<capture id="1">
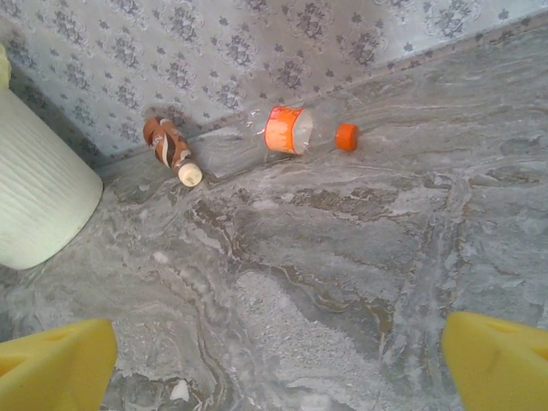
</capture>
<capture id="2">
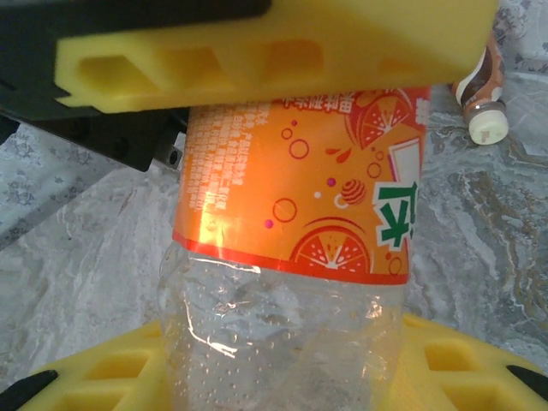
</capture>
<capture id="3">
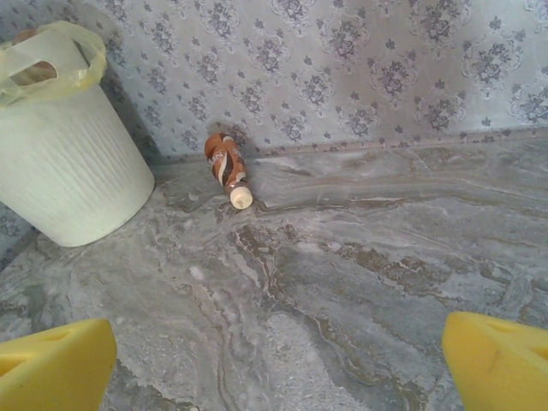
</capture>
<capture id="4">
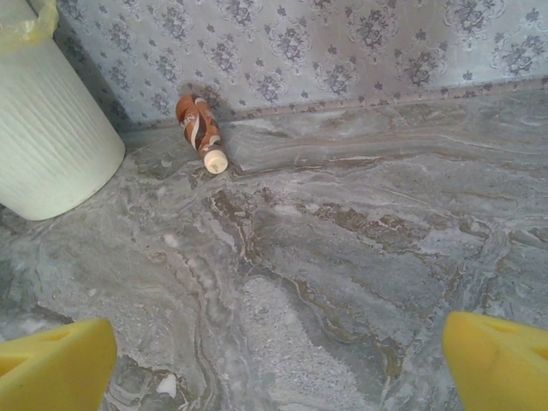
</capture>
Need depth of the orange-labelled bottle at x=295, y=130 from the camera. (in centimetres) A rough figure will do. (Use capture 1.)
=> 41 centimetres
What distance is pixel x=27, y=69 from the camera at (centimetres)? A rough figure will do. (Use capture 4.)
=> 44 centimetres
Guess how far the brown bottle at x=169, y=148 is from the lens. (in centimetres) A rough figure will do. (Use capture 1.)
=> 52 centimetres
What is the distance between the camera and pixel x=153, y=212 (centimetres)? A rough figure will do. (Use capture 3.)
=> 60 centimetres
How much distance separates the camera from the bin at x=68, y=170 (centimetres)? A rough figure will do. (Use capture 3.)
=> 50 centimetres
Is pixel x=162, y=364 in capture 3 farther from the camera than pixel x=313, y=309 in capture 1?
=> Yes
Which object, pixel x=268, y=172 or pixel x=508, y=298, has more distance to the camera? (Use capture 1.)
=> Pixel x=268, y=172
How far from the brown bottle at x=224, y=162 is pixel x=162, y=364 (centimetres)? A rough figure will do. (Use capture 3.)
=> 30 centimetres
